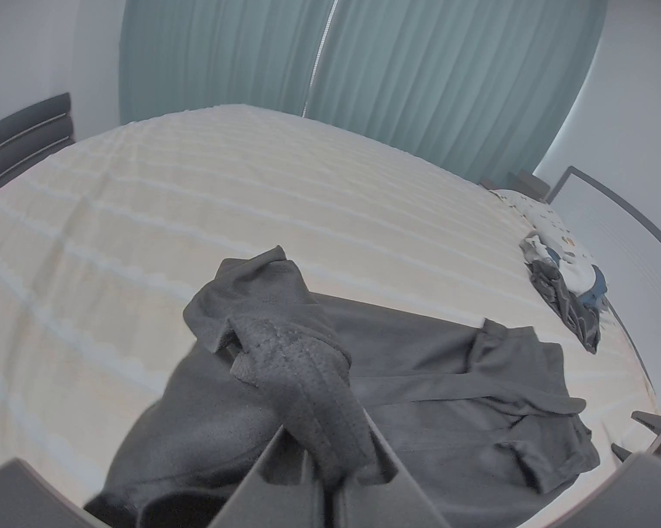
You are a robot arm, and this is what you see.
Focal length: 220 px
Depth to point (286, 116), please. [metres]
Roughly 0.972 m.
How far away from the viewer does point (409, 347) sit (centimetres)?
Roughly 16.7 cm.
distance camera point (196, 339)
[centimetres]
Roughly 13.9 cm.
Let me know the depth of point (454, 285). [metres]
Roughly 0.296 m.
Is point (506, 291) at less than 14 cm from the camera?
No.
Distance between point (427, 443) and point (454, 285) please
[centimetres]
Roughly 23.3 cm.
